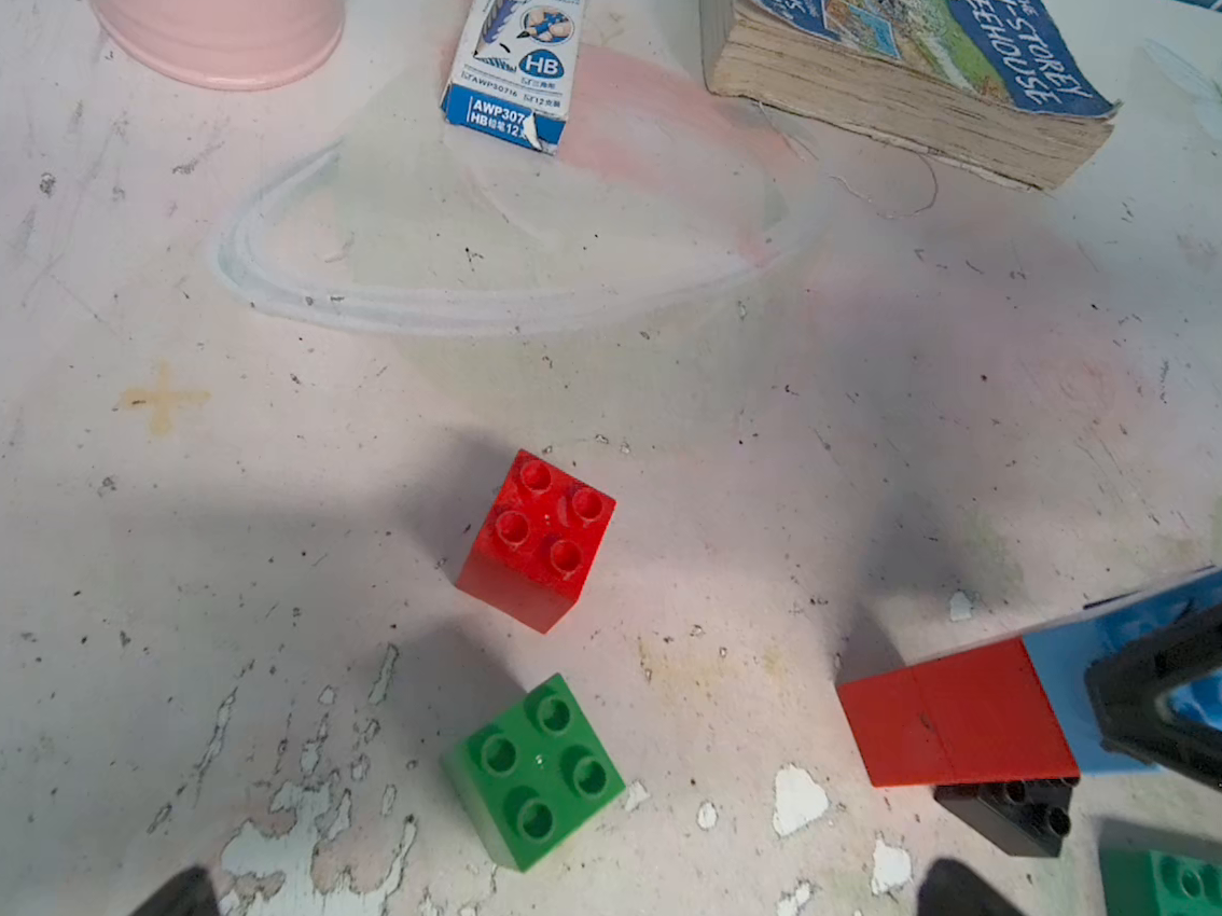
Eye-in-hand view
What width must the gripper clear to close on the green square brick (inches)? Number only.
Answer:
1.3
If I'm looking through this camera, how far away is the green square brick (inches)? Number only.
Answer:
7.0
